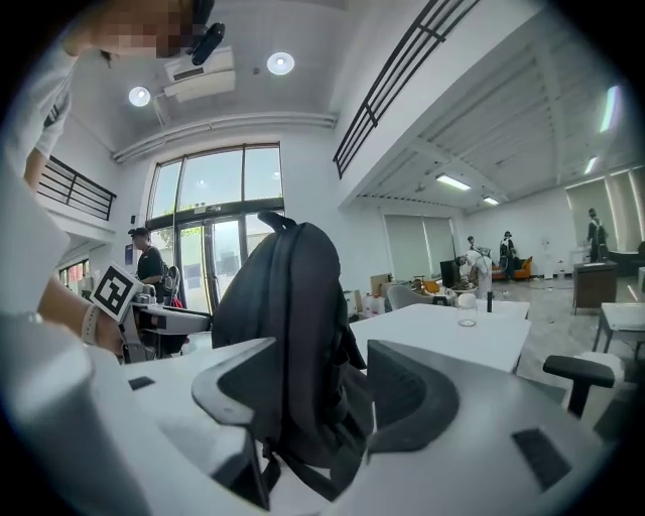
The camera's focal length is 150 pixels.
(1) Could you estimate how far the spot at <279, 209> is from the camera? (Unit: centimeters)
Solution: Maybe 315.0 cm.
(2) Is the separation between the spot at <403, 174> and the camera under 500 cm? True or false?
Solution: True
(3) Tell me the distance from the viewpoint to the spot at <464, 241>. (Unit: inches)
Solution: It's about 178.1 in away.
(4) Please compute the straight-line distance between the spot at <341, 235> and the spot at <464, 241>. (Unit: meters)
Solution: 5.110 m or so.
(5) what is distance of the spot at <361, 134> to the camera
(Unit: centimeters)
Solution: The camera is 221.9 cm from the spot at <361, 134>.
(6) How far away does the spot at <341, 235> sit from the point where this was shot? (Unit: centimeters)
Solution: About 331.7 cm.
